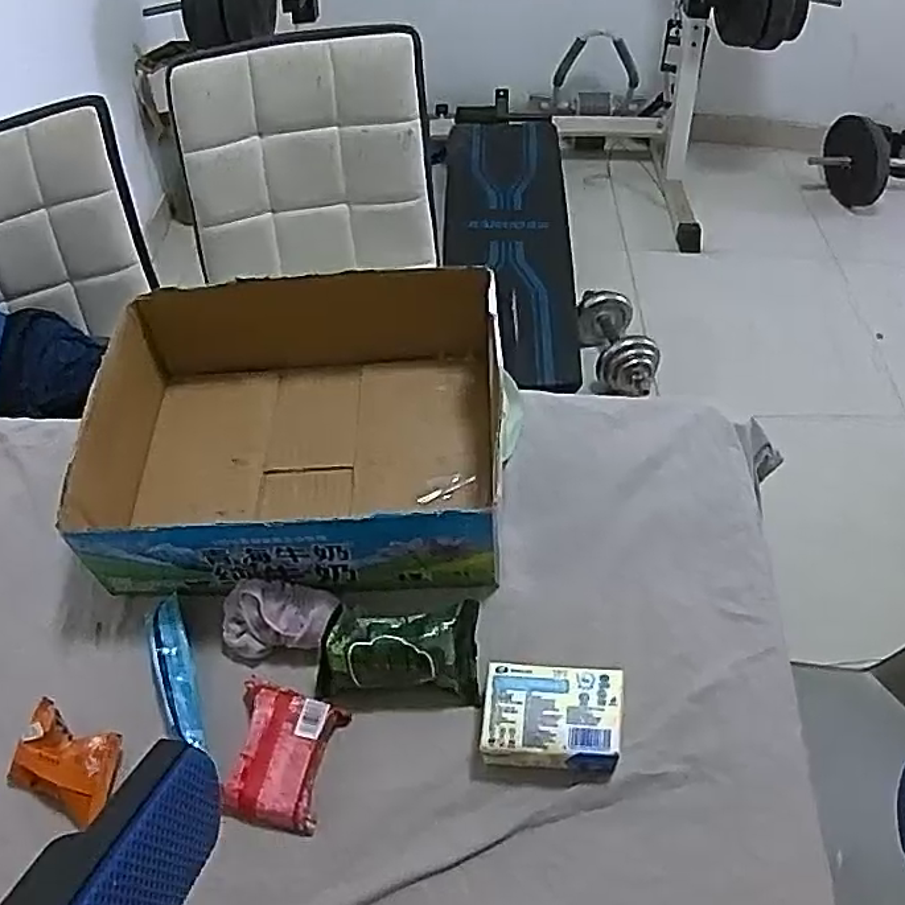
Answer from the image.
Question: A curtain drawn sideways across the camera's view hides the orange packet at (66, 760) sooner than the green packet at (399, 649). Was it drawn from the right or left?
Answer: Left

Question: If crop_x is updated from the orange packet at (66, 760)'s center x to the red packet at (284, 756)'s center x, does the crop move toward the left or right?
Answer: Right

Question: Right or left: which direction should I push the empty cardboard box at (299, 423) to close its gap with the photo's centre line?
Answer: Right

